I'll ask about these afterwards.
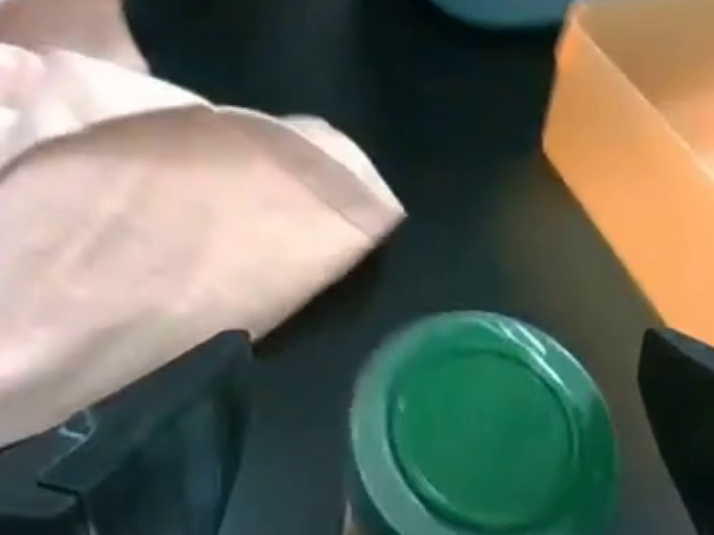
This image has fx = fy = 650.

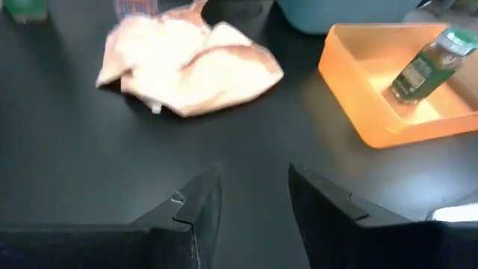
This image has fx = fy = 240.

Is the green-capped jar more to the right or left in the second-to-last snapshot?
Right
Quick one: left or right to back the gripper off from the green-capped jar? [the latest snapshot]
Left
